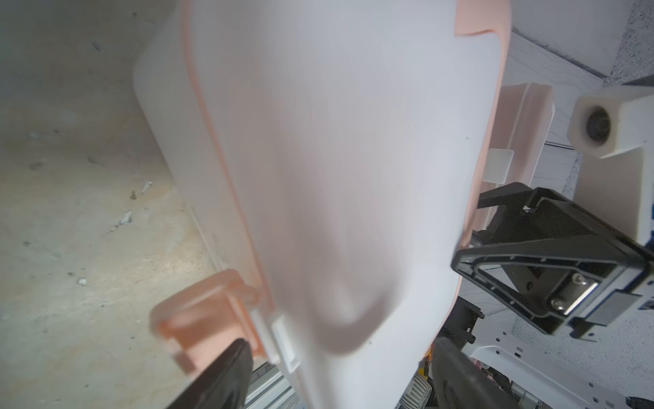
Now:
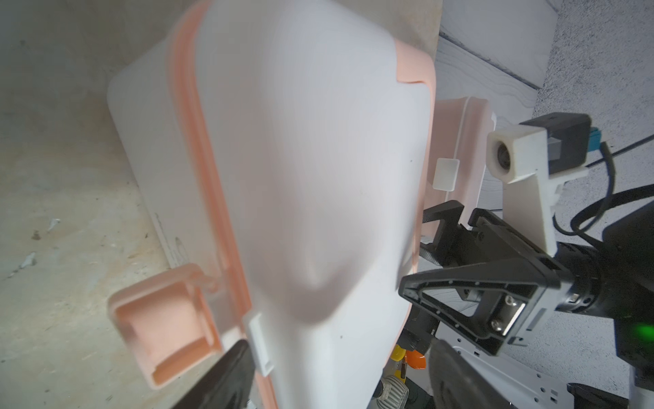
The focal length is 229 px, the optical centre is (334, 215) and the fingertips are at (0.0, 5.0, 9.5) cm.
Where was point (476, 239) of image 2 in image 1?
[537, 221]
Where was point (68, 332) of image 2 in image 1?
[151, 287]
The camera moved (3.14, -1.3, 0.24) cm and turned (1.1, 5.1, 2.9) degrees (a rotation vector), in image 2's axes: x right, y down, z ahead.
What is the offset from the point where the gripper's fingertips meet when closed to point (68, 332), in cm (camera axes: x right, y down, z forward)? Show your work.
Same point in image 1: (151, 287)
Lens distortion: small
Without the rotation = (151, 287) rotated by (-1.1, -5.1, -2.9) degrees = (118, 308)
Disparity in x = 118 - 68 = 50 px
Pixels from centre = 118 - 334 = -216 px
Depth = (focal length * move right - pixels from centre * move ahead) / disparity = (229 * 3.14 - (-216) * 0.24) / 50 = (719.06 - (-51.84)) / 50 = 770.9 / 50 = 15.4 cm
Right of the camera ≈ -18.0 cm
Down from the camera ≈ 7.3 cm
From the fingertips = (right, down, depth) - fingertips = (-18.0, 7.3, 15.4) - (0.0, 5.0, 9.5) = (-18.0, 2.3, 5.9) cm
Between the fingers? no
